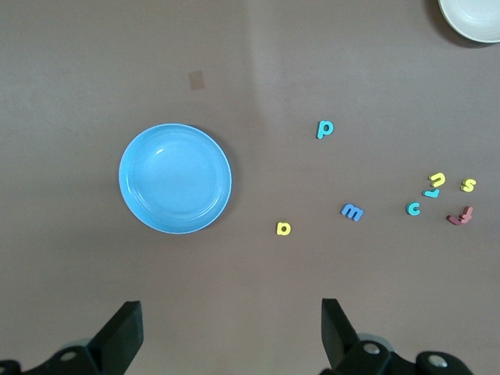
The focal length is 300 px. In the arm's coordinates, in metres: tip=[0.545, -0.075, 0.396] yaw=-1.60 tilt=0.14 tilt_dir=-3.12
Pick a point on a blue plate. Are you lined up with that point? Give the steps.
Blue plate: pixel (174, 177)
Going straight down, the gripper lands at: (245, 174)
Offset right in the image ≈ -0.128 m
Offset up in the image ≈ -0.002 m
Image right, in the arm's axes = (cos(yaw), sin(yaw)) = (cos(-1.60), sin(-1.60)) = (-0.029, -1.000)
Image up, in the arm's axes = (-sin(yaw), cos(yaw)) = (1.000, -0.029)
Move = offset right × image right + offset up × image up = -0.128 × (-0.029, -1.000) + (-0.002) × (1.000, -0.029) = (0.002, 0.128) m
Goal = tip + move = (0.545, -0.075) + (0.002, 0.128) = (0.547, 0.053) m
Length of the move = √(0.002² + 0.128²) = 0.128 m
Lined up (within 0.02 m)? 0.128 ≥ 0.02, so no
